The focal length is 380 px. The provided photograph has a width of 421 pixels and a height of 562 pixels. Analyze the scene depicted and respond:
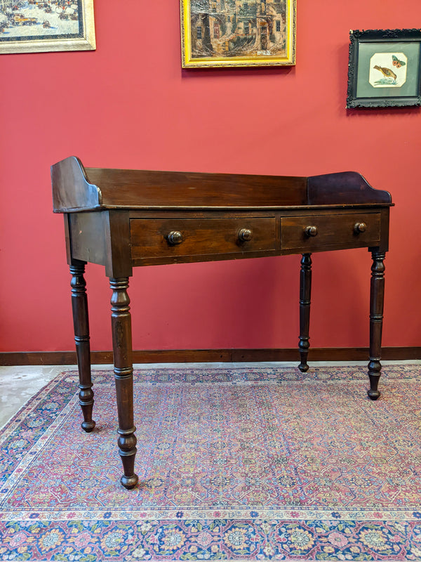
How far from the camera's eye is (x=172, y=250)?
1493 millimetres

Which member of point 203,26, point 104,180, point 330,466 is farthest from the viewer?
point 203,26

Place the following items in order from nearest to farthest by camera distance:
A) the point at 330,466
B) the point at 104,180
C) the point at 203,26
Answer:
the point at 330,466 → the point at 104,180 → the point at 203,26

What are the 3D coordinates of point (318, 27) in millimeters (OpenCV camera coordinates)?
(711, -1660, 2525)

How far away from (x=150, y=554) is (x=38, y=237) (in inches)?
85.1

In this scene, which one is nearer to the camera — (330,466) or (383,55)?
(330,466)

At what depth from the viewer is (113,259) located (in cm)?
135

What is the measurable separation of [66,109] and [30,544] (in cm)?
245

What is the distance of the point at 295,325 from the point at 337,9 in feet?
6.95

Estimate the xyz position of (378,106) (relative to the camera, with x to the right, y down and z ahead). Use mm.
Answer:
(1122, -1164, 2570)

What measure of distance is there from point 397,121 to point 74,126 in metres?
2.19

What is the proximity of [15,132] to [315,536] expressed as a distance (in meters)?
2.84

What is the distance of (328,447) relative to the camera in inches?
68.0

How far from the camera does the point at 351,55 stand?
99.0 inches

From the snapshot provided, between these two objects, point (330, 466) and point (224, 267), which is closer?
point (330, 466)

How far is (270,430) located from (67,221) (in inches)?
54.6

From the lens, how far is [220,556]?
118 cm

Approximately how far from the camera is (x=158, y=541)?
1241 millimetres

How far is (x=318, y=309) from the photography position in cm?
279

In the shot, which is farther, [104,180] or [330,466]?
[104,180]

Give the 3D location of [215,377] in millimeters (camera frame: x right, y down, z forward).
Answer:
(30, 633, 2523)

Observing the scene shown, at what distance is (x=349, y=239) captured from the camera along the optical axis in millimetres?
2041

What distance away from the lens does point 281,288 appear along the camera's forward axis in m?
2.77
